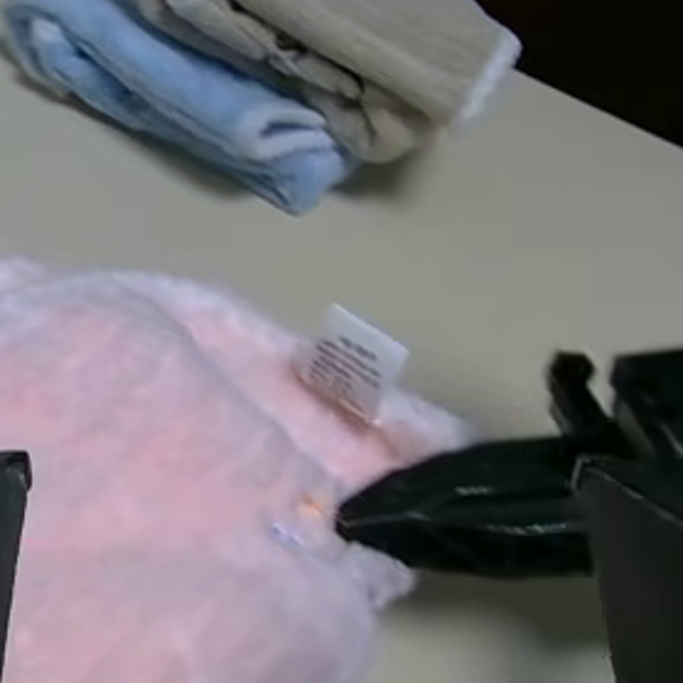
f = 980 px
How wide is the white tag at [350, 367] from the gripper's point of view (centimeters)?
2.5cm.
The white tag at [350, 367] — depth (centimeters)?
27.3cm.
